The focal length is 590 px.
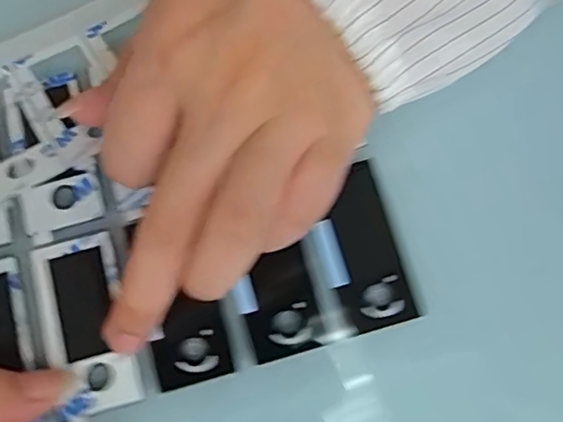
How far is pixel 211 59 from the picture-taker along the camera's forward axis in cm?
16.1

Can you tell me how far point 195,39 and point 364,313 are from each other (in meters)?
0.105

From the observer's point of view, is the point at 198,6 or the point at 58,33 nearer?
the point at 198,6

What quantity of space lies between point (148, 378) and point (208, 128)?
0.293 feet

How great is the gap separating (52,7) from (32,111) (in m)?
0.093

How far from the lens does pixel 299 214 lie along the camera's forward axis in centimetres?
16.9

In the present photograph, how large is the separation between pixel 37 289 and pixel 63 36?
9.7 centimetres

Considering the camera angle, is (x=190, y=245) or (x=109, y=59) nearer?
(x=190, y=245)

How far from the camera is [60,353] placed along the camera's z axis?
0.665ft

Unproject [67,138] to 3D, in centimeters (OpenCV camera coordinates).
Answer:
(-7.4, -2.5, 21.0)

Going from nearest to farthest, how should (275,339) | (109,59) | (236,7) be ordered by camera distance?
(236,7), (275,339), (109,59)

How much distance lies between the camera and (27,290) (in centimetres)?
20.9

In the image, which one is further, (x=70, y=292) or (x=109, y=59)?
(x=109, y=59)

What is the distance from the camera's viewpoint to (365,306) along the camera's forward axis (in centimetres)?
20.4

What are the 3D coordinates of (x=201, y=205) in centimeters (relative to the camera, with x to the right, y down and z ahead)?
(-2.2, -0.1, 16.4)

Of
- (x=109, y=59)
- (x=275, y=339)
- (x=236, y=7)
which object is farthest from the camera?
(x=109, y=59)

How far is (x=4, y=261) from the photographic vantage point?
0.212 metres

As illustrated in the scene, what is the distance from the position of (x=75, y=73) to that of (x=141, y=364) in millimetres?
113

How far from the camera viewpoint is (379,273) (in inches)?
8.19

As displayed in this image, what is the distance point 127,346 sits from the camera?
0.197m

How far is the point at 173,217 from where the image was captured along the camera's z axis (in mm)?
166

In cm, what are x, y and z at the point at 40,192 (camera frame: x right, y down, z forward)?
(-8.6, -0.7, 21.8)

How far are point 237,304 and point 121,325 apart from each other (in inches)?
1.53
